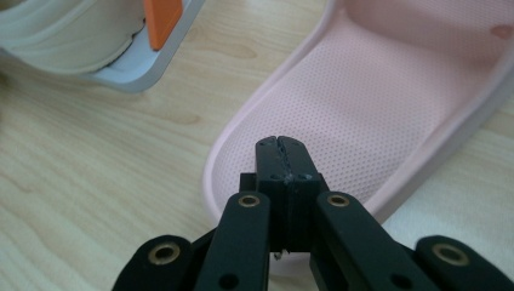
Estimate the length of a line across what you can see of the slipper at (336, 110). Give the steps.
Physical span ≈ 13.8 cm
Edge pixels: (239, 110), (492, 110)
Span in pixels = 492 - 239 = 253 px
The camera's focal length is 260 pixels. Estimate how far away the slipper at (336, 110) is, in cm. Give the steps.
Depth = focal length * physical span / span in pixels = 260 * 13.8 / 253 = 14.2 cm
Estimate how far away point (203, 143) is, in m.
0.166
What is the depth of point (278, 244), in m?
0.083
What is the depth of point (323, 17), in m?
0.177
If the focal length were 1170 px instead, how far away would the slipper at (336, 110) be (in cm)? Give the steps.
Depth = focal length * physical span / span in pixels = 1170 * 13.8 / 253 = 63.8 cm
